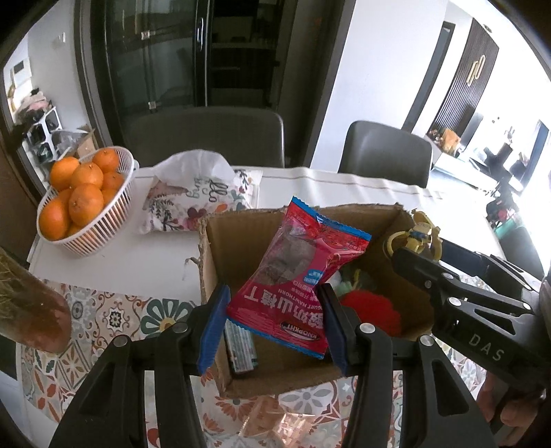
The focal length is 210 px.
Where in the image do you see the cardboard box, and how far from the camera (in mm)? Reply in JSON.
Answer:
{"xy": [213, 241], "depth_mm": 206}

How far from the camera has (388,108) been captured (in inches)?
41.53

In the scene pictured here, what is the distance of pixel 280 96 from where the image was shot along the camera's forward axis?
4.033ft

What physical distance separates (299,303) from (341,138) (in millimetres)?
1430

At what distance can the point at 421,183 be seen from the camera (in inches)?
22.82

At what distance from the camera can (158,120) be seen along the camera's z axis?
14.59 inches

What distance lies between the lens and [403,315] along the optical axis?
0.730ft

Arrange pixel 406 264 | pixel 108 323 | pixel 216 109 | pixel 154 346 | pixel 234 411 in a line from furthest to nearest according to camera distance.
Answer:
1. pixel 216 109
2. pixel 108 323
3. pixel 234 411
4. pixel 406 264
5. pixel 154 346

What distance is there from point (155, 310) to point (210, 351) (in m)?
0.247

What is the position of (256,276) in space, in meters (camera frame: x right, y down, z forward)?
(-0.009, 0.022, 0.109)

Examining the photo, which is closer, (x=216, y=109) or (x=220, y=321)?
(x=220, y=321)

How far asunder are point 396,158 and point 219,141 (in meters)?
0.499

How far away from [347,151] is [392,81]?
3.220 ft

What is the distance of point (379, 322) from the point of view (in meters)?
0.174

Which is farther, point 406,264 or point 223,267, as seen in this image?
point 223,267

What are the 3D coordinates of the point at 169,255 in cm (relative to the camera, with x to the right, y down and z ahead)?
(-16.7, 3.4, 31.3)

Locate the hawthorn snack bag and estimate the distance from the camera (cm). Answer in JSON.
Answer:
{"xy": [296, 275], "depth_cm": 10.1}

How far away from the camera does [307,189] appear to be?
1.431 feet

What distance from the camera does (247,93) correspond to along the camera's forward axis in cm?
137.4
